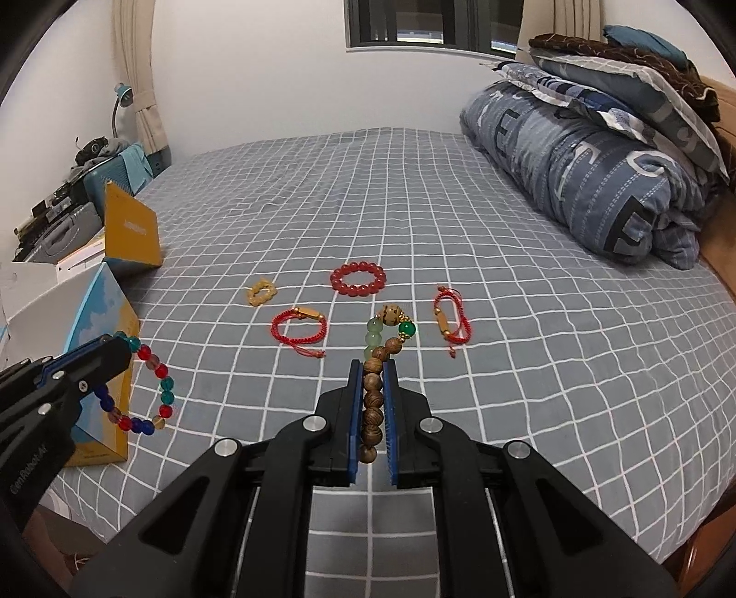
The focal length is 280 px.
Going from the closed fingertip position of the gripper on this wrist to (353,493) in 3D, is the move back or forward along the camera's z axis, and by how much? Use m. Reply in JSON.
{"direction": "forward", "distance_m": 0.053}

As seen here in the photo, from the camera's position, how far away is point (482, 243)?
0.456 metres

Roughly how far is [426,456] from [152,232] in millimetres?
597

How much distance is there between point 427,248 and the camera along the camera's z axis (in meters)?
0.447

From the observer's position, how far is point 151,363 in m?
0.125

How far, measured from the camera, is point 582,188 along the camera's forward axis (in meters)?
0.386

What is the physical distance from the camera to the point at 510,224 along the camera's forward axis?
1.713 ft

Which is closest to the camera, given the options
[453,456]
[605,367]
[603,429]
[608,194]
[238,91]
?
[453,456]

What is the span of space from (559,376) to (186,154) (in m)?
1.605

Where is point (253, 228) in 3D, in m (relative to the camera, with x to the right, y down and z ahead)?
(-0.255, -0.148, 0.541)

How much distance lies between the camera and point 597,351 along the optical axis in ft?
0.838

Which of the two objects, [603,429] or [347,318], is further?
[347,318]

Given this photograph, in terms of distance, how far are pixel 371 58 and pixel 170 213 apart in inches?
36.44

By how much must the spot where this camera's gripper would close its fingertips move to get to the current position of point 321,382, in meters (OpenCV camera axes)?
(-0.053, 0.044, 0.132)

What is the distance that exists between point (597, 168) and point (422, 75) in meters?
0.850

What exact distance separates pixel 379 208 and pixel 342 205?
0.086 meters

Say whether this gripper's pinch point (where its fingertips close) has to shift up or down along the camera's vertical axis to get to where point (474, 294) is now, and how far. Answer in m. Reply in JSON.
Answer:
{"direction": "up", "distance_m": 0.043}

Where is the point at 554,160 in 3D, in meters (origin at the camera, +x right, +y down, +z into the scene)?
(0.374, -0.290, 0.454)

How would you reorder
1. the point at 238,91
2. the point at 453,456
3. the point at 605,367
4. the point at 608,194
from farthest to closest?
the point at 238,91 → the point at 608,194 → the point at 605,367 → the point at 453,456

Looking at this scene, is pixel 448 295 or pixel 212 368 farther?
pixel 448 295

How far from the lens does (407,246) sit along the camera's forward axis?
0.453 m

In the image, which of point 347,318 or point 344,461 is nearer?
point 344,461

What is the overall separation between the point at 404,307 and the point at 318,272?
0.142 meters

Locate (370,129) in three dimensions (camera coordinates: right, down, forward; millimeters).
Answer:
(-21, -687, 1001)

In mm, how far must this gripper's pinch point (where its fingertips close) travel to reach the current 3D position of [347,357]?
159

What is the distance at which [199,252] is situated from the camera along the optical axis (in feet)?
1.558

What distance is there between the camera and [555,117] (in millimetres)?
463
